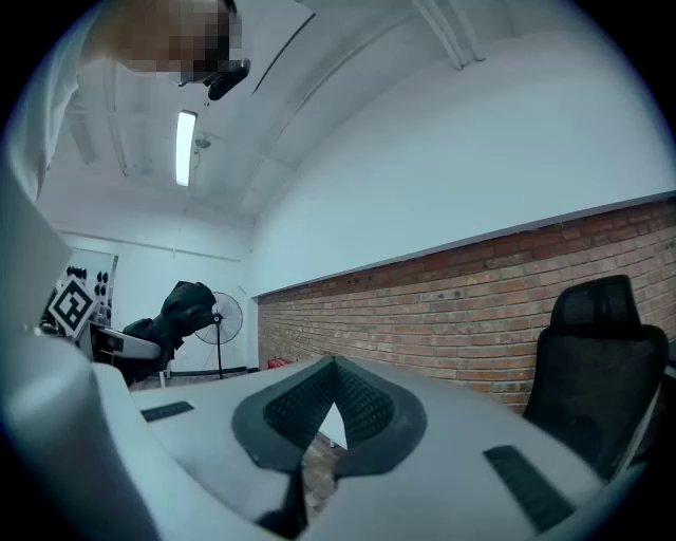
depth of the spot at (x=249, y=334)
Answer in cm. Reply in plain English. The range from the camera to the spot at (x=249, y=334) is 245.9 centimeters.
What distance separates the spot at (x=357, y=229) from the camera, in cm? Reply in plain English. The spot at (x=357, y=229) appears at a camera distance of 103.7 centimeters.
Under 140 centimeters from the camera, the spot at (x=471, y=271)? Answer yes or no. Yes.
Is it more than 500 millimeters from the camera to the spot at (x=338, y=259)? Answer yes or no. Yes.
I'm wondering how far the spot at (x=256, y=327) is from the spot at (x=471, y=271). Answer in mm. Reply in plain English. Going straight from the spot at (x=471, y=271) to the spot at (x=256, y=327) covers 2981 millimeters.
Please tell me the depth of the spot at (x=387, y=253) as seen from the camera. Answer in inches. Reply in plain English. The distance from the camera to the spot at (x=387, y=253) is 33.8 inches.
